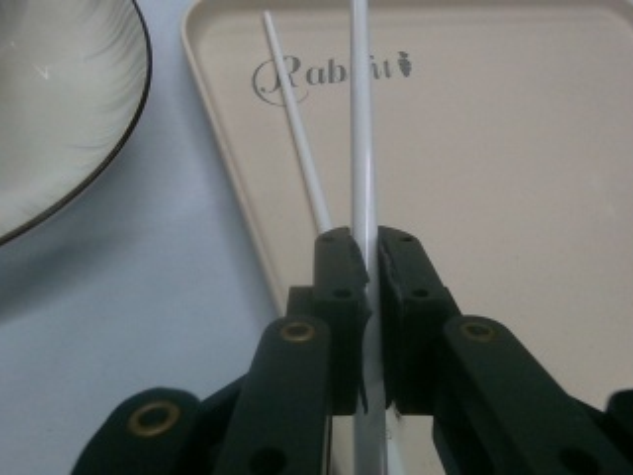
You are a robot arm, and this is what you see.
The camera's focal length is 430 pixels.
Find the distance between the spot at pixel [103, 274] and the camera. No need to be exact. approximately 159mm
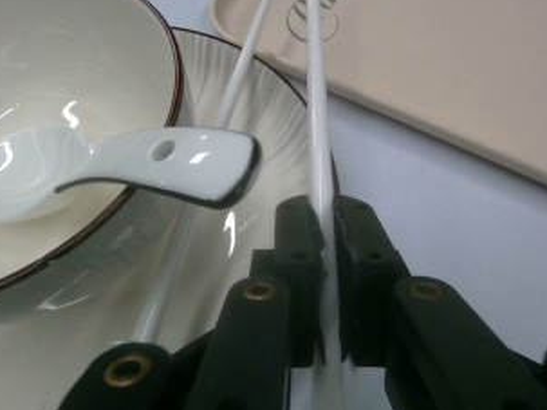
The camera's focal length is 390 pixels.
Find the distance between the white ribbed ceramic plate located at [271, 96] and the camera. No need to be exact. approximately 166mm
